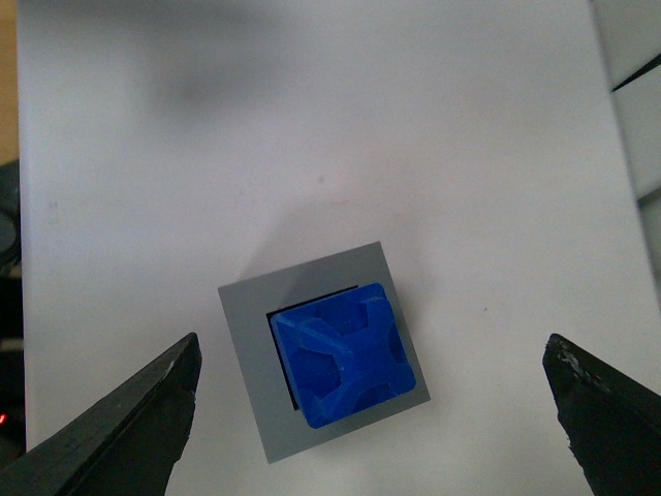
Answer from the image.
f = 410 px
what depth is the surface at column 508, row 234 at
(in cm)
34.0
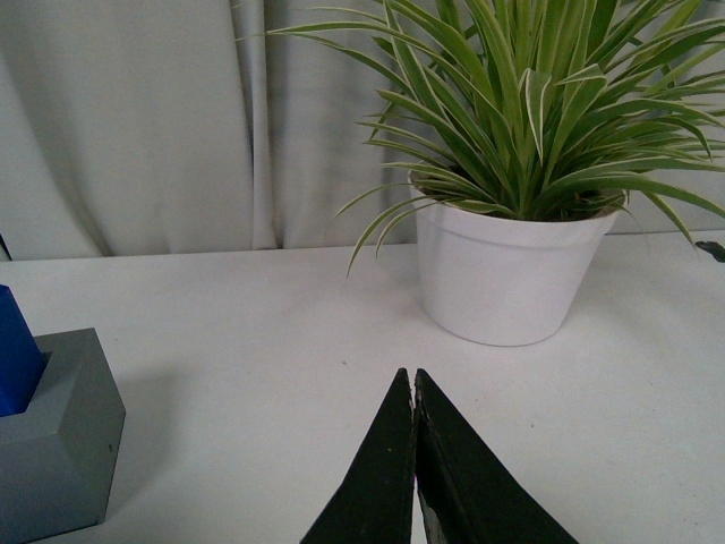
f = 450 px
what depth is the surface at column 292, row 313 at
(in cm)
45.6
